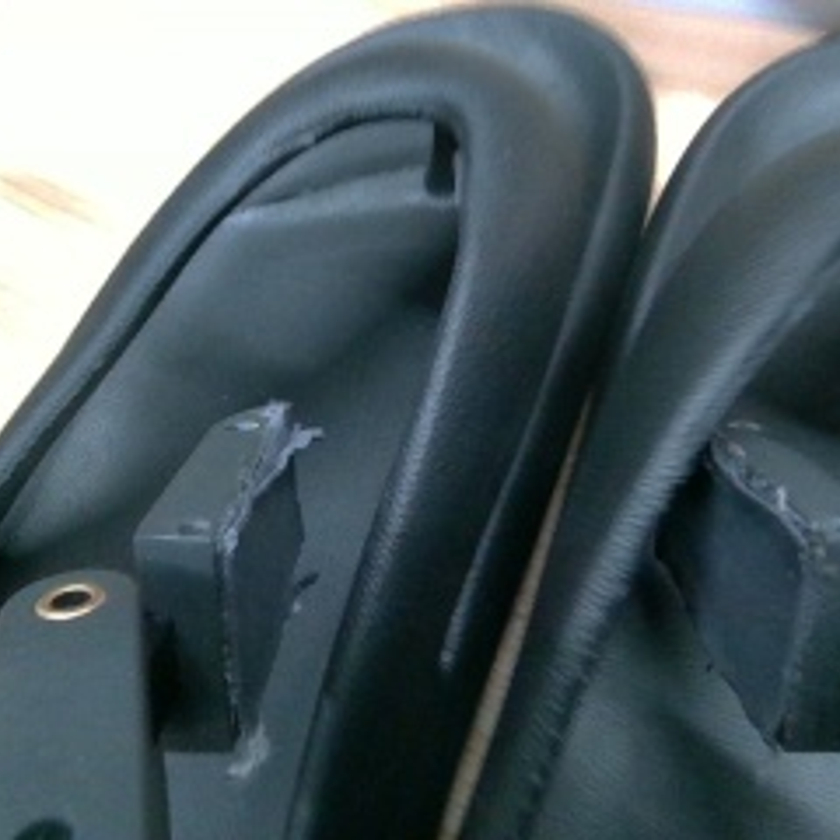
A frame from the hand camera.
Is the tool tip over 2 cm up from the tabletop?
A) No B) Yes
B)
